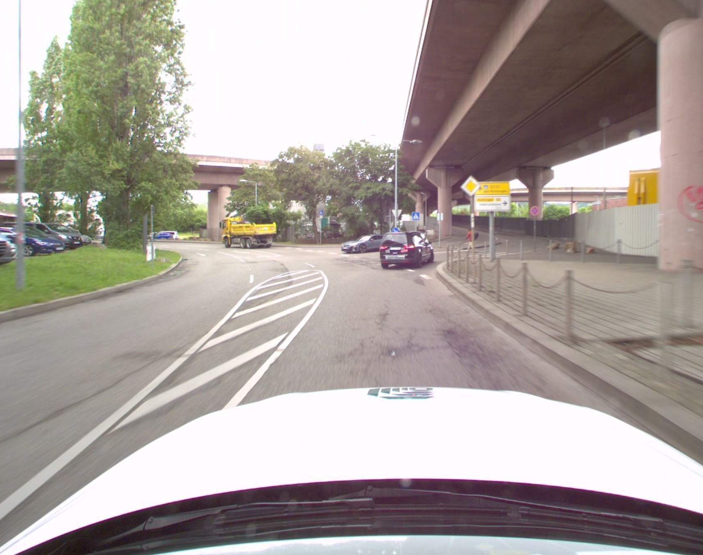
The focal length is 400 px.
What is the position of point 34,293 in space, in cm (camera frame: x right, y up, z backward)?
(-790, -33, -1115)

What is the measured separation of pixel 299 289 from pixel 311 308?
3668mm

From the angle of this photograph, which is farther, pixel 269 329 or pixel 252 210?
pixel 252 210

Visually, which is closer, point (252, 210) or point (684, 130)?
point (684, 130)

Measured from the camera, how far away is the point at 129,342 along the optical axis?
681 centimetres

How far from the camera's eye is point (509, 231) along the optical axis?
6420 centimetres

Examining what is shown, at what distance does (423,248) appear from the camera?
19.0m

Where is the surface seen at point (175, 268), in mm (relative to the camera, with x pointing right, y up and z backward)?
(-9341, 548, -22849)

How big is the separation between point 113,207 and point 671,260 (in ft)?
123

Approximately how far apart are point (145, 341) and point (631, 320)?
294 inches

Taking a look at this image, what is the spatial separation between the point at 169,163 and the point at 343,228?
83.5 feet

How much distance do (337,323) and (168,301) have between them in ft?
19.8

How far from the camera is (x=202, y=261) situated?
2895cm

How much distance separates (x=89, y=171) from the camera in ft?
106

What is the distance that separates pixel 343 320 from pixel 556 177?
190ft

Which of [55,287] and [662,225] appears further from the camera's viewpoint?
[55,287]

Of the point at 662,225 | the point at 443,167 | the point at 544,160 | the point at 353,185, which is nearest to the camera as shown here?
the point at 662,225

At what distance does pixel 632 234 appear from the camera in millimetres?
18823

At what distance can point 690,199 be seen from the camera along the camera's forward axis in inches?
383

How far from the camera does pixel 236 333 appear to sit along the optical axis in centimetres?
706

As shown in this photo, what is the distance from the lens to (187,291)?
13308 mm

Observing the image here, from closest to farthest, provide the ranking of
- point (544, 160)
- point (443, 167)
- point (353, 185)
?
point (353, 185) < point (544, 160) < point (443, 167)

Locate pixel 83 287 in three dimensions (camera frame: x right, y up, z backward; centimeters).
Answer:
(-756, -21, -1247)
